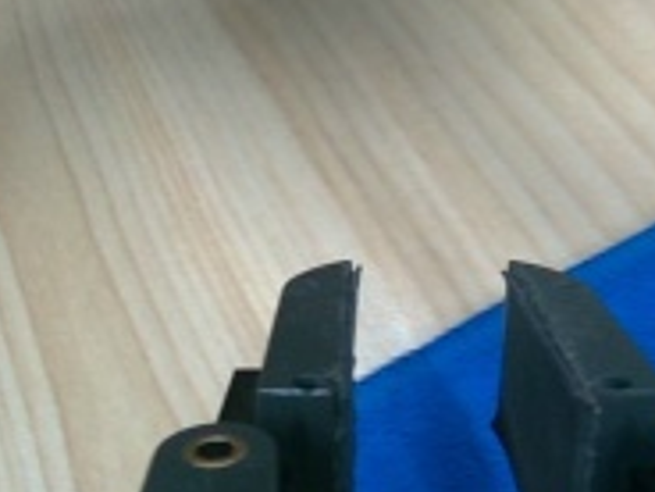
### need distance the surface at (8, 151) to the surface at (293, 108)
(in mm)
The direct distance between the surface at (8, 151) and the surface at (293, 108) works out to 66 mm.

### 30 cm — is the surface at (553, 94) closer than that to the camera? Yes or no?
Yes.

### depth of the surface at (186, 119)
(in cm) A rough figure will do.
The distance between the lens and the surface at (186, 119) is 18 cm.

